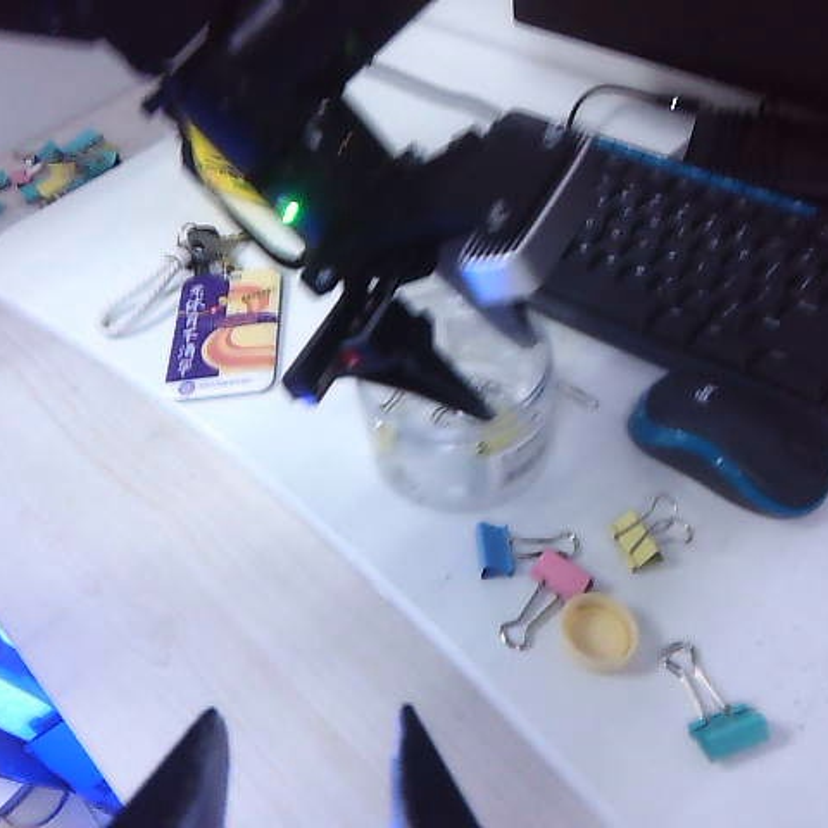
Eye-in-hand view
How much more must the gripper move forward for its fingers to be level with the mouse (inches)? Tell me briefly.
Still 9.9 inches.

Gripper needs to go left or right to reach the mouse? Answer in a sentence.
Pretty sure it's right.

